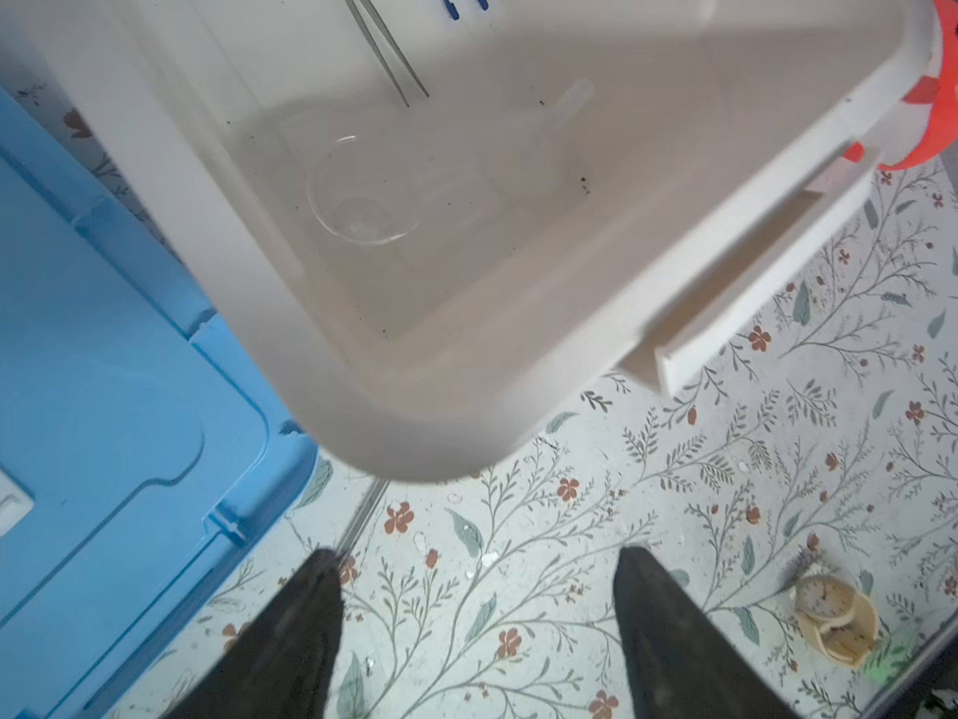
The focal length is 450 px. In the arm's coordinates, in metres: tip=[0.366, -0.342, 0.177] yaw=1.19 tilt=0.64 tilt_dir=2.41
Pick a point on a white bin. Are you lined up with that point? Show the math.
White bin: pixel (154, 157)
Spot straight below the gripper: (404, 451)
Offset right in the image ≈ -0.065 m
Offset up in the image ≈ 0.079 m
Image right, in the arm's axes = (cos(yaw), sin(yaw)) = (cos(1.19), sin(1.19)) = (0.372, 0.928)
Image up, in the arm's axes = (-sin(yaw), cos(yaw)) = (-0.928, 0.372)
Move = offset right · image right + offset up · image up = -0.065 · (0.372, 0.928) + 0.079 · (-0.928, 0.372) = (-0.097, -0.031) m
New position = tip + move = (0.366, -0.342) + (-0.097, -0.031) = (0.269, -0.373) m
Distance to move = √((-0.097)² + (-0.031)²) = 0.102 m
Lined up (within 0.02 m)? 0.102 ≥ 0.02, so no
